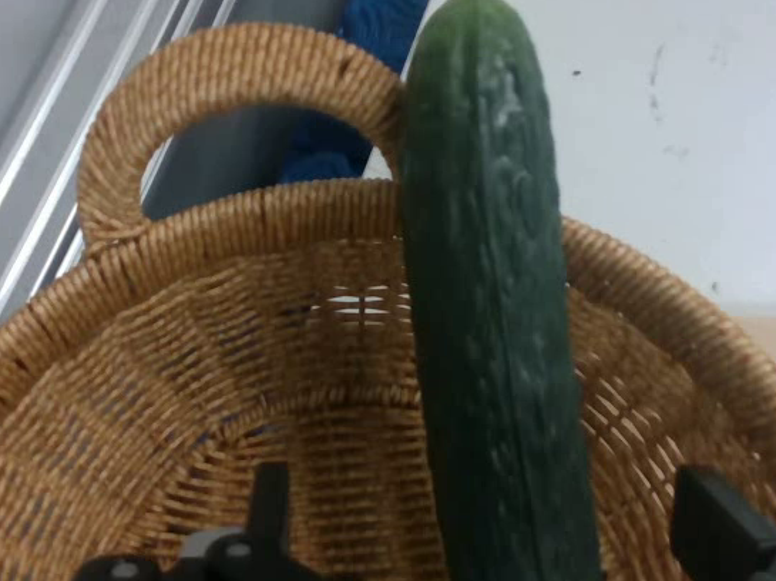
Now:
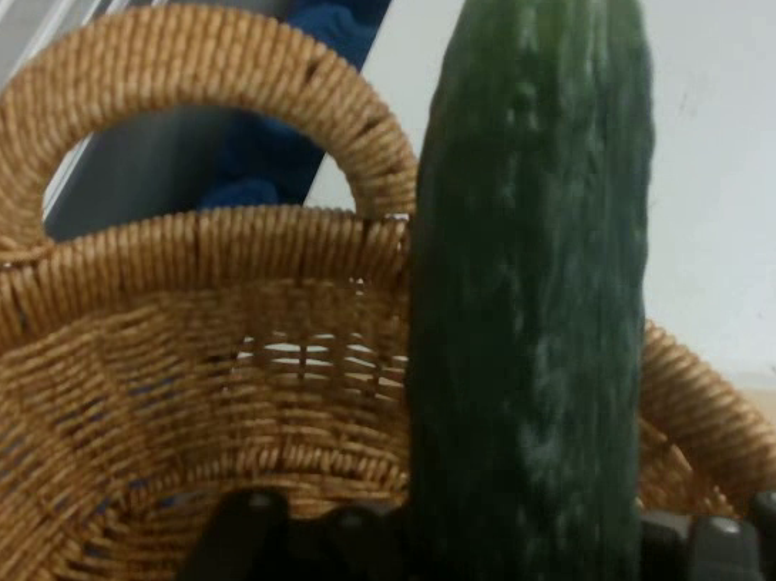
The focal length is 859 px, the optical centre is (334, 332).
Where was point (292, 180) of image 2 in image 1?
[361, 149]
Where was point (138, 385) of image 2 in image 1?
[225, 336]
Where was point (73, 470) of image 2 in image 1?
[177, 408]
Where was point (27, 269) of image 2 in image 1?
[131, 244]
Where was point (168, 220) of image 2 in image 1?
[239, 197]
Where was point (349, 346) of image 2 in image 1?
[400, 295]
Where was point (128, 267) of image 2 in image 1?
[210, 237]
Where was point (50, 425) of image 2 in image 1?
[156, 371]
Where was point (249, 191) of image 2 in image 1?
[323, 163]
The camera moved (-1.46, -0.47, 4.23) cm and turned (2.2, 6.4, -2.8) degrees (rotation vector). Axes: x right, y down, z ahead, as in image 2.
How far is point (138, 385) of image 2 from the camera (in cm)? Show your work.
Match in image 1: (225, 336)
Lens distortion: small
Corrected for the turn = (225, 336) rotated by (-2.2, -6.4, 2.8) degrees = (125, 362)
Shift in y = 362 - 385 = -23 px
Pixels from centre = 362 - 332 = 30 px
Depth = (focal length · move down - pixels from centre · move ahead) / shift = (859 · (-0.47) - 30 · 4.23) / (-23) = (-403.73 - 126.9) / (-23) = -530.63 / (-23) = 23.1 cm
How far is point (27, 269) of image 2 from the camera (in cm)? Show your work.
Match in image 1: (131, 244)
Lens distortion: small
Corrected for the turn = (131, 244) rotated by (-2.2, -6.4, 2.8) degrees = (31, 262)
Shift in y = 262 - 269 = -7 px, too small to triangulate
Depth ≈ 20.5 cm
